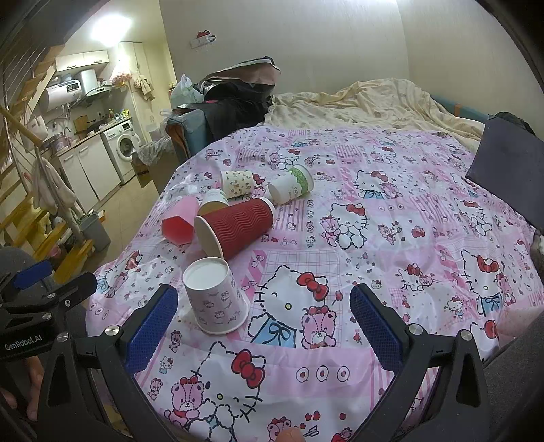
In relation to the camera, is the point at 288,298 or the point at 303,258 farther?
the point at 303,258

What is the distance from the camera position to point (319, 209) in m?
0.422

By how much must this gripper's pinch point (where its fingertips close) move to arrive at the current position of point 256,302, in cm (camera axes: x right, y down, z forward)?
(-1.0, 6.4, 13.4)

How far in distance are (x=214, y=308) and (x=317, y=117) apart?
1.237m

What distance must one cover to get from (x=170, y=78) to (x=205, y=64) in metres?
2.374

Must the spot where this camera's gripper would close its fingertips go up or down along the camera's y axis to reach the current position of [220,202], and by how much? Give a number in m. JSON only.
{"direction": "up", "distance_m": 0.080}

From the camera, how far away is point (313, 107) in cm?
124.7

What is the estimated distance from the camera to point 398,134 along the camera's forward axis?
75.8 cm

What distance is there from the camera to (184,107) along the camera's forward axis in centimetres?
83.8

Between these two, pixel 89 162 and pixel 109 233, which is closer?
pixel 109 233

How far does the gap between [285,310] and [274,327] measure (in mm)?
27

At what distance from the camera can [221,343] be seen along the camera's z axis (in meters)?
0.222

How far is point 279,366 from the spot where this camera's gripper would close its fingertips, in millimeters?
136

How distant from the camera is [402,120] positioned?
36.61 inches

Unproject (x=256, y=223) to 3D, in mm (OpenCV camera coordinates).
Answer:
(-12, -3, 351)

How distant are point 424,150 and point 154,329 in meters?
0.884

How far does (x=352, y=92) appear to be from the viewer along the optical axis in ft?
3.970

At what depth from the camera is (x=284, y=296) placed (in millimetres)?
267

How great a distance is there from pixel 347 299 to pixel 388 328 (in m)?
0.203

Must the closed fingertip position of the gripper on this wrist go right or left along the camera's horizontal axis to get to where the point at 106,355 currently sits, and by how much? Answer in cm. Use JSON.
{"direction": "left", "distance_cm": 5.9}

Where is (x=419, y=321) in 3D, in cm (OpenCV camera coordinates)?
(20.0, 12.2, 19.1)

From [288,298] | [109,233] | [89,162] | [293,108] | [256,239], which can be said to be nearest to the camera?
[288,298]

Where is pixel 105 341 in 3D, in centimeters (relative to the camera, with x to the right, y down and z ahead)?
(-6.3, 4.6, 5.6)

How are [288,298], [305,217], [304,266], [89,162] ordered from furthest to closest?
1. [89,162]
2. [305,217]
3. [304,266]
4. [288,298]

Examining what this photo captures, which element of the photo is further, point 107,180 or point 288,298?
point 107,180

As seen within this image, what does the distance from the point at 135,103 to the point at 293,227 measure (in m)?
3.305

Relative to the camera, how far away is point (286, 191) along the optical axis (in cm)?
43.3
